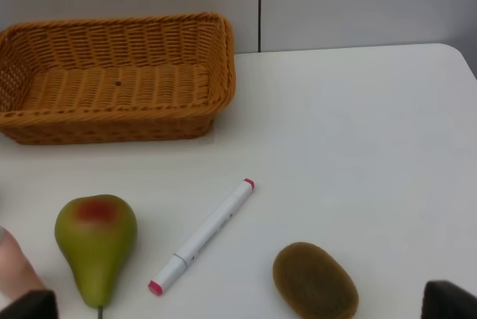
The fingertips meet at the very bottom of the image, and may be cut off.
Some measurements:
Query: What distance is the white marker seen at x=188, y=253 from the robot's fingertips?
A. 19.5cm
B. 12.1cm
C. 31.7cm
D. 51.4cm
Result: C.
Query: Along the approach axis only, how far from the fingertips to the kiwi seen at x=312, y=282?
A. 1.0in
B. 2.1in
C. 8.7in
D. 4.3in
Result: C.
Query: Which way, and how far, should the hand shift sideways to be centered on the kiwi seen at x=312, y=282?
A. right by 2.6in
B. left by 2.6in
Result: A.
